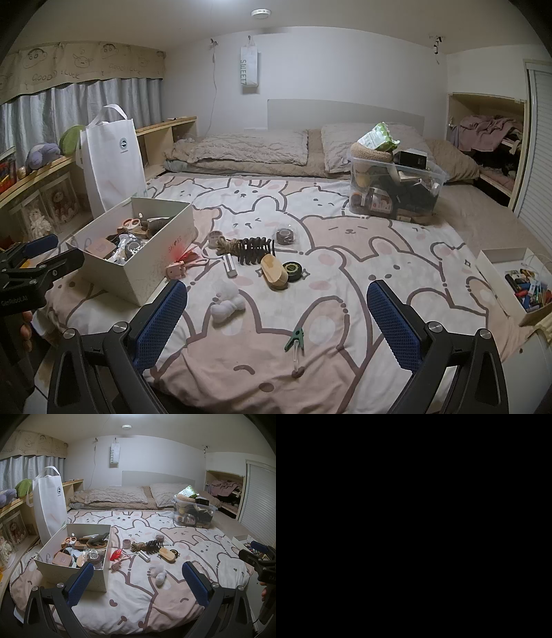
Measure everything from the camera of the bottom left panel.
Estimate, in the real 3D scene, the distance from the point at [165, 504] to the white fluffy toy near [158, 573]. ~90.7cm
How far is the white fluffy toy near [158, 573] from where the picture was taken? ~36.3cm
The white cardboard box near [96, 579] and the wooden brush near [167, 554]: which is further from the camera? the wooden brush
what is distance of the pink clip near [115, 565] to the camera ~40.7cm
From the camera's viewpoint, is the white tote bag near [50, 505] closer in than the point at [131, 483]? yes
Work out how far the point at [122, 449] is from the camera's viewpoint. ~109.7cm
